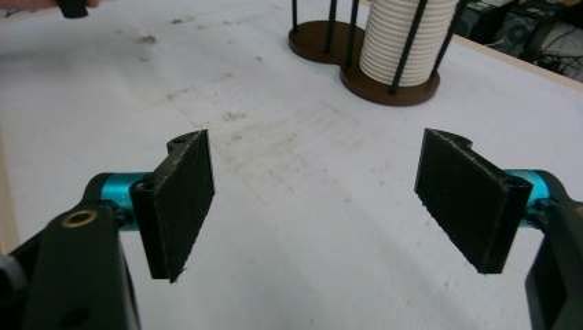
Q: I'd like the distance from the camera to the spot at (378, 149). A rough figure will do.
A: roughly 26 cm
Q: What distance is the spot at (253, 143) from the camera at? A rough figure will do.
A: roughly 26 cm
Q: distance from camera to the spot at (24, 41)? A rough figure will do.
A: roughly 38 cm
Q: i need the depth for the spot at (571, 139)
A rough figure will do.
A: roughly 27 cm
